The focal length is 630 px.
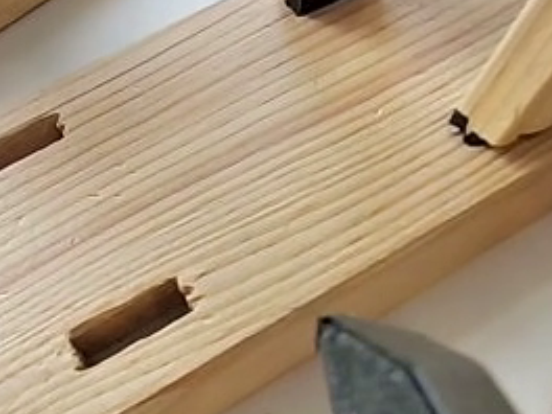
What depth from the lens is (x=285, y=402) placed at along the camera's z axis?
0.582 feet

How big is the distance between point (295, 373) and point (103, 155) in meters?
0.095

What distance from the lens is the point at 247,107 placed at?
0.222 m

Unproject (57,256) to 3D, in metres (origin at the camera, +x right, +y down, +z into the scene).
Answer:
(-0.065, 0.014, 0.183)

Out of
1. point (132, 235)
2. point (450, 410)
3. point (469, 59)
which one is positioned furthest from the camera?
point (469, 59)

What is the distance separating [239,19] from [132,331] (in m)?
0.134

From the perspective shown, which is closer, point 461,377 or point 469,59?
point 461,377

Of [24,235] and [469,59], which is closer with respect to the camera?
[24,235]

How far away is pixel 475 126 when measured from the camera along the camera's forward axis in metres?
0.205

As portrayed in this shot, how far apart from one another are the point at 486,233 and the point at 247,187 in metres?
0.073

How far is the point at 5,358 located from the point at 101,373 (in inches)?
1.11

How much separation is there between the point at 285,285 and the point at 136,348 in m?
0.044

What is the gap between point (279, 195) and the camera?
19.6 cm

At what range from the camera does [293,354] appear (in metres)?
0.180

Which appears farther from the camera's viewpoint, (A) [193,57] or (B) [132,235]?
(A) [193,57]

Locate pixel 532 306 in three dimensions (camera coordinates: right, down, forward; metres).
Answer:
(0.074, 0.030, 0.197)

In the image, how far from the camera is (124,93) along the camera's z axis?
0.229m

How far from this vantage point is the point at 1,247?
18.5cm

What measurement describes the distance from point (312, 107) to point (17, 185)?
3.97 inches

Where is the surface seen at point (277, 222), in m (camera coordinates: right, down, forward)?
(0.000, 0.005, 0.189)

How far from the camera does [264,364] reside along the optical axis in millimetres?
175

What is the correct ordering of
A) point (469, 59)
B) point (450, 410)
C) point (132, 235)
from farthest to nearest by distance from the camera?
point (469, 59) > point (132, 235) > point (450, 410)

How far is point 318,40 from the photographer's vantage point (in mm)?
243
